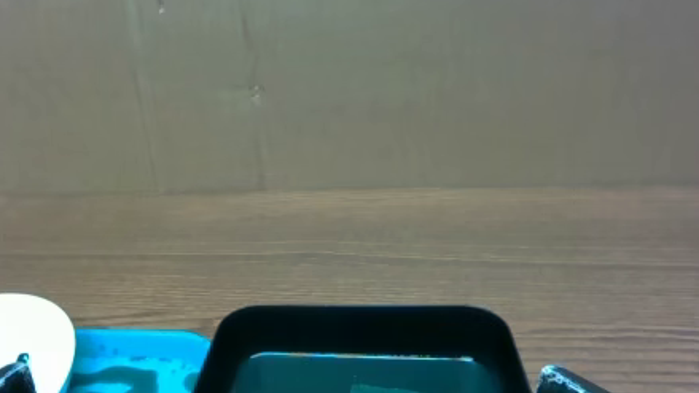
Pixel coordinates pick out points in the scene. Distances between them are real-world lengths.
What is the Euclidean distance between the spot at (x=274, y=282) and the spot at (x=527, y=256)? approx. 22.7 cm
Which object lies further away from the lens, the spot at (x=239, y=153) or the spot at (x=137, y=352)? the spot at (x=239, y=153)
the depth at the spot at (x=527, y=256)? approx. 48.3 cm
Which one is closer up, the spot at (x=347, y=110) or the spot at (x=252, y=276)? the spot at (x=252, y=276)
